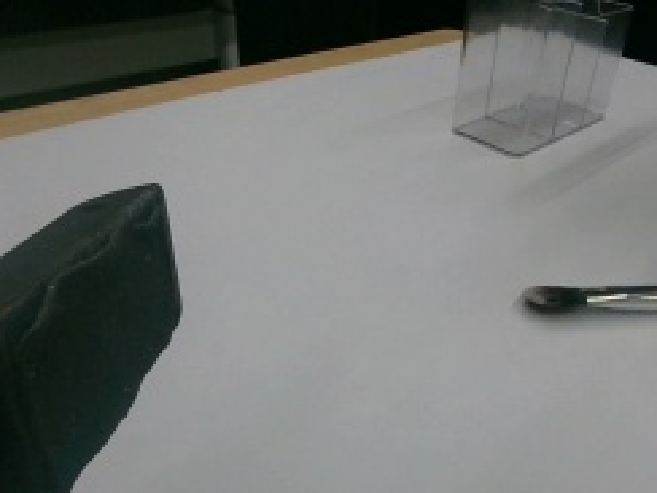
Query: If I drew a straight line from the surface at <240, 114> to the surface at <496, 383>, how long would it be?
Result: Approximately 299 millimeters.
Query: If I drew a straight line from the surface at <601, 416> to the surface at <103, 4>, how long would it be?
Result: Approximately 1890 millimeters.
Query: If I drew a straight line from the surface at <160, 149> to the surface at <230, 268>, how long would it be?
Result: Approximately 143 millimeters.
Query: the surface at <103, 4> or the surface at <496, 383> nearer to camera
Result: The surface at <496, 383>.
